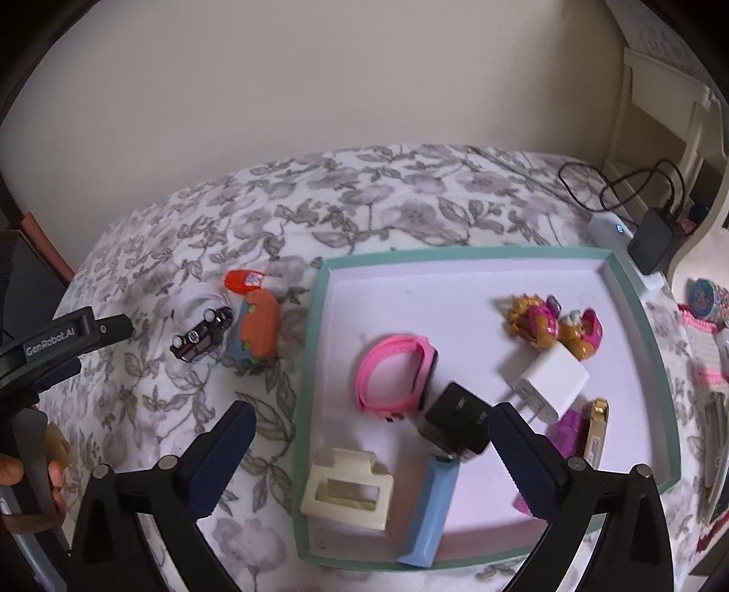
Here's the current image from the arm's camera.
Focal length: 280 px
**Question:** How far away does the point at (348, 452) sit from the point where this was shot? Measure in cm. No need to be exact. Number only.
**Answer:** 15

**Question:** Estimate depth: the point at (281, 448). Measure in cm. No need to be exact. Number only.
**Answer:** 19

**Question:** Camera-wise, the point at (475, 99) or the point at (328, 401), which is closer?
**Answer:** point at (328, 401)

